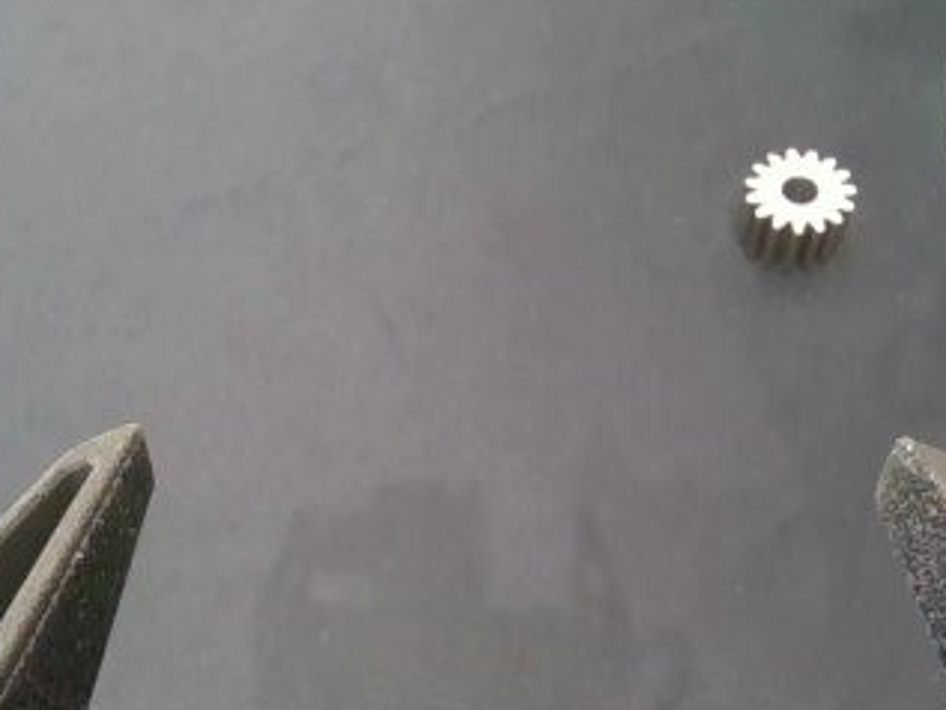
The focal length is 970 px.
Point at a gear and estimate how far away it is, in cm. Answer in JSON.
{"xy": [798, 210], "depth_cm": 37.9}
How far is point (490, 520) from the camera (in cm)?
36.5
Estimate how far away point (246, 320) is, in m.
0.413
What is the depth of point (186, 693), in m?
0.349
